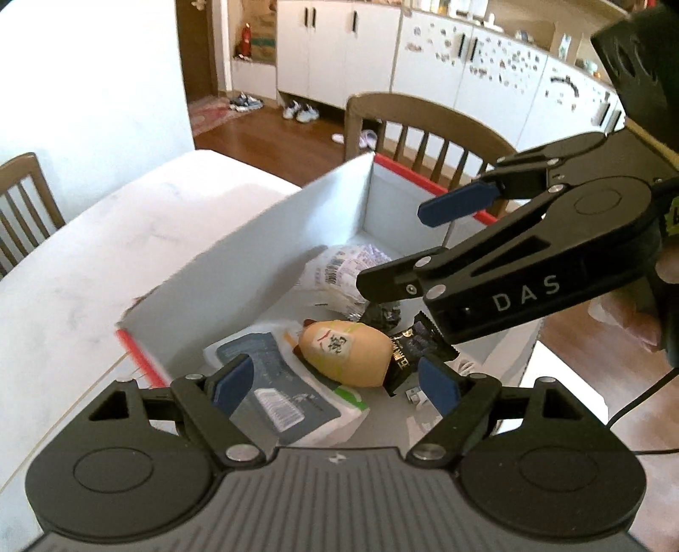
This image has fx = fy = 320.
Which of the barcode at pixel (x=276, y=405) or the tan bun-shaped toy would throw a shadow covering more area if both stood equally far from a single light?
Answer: the tan bun-shaped toy
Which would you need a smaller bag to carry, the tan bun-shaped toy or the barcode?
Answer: the barcode
